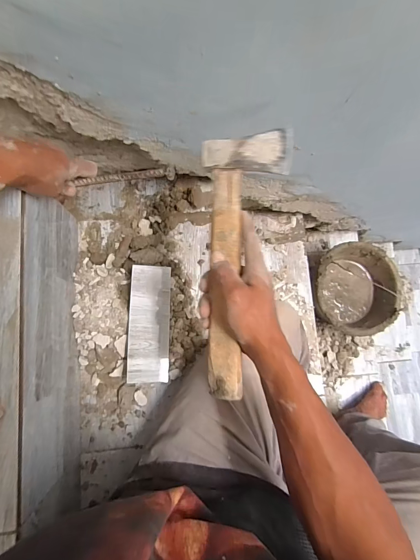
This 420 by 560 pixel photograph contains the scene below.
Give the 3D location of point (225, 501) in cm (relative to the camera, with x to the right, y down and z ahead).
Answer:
(1.9, 28.2, 38.9)

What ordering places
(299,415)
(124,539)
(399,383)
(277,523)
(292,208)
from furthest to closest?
(399,383), (292,208), (277,523), (299,415), (124,539)

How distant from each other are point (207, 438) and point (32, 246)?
1.113 feet

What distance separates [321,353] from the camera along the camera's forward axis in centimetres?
91.0

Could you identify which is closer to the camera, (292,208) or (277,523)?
(277,523)

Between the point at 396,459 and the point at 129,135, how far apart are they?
0.68 meters

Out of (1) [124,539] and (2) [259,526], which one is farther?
(2) [259,526]

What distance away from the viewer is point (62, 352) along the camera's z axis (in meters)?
0.45

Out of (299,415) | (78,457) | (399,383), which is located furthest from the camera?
(399,383)

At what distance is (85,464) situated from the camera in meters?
0.50

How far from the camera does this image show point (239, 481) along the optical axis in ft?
1.29

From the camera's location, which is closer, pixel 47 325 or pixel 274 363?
pixel 274 363

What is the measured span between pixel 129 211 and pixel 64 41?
30.0 cm

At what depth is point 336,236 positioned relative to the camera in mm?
1021

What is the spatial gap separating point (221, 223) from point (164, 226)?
0.23m

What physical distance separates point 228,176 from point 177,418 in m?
0.34

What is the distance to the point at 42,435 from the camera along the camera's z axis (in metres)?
0.38

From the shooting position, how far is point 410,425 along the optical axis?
115.9cm

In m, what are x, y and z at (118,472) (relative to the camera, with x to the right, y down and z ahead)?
(-0.153, 0.319, 0.508)

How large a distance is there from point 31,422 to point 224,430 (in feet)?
0.79

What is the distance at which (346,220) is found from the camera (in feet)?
2.91

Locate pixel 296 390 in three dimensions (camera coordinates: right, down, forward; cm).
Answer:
(8.3, 10.6, 29.6)

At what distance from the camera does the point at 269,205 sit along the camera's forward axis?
0.70 metres
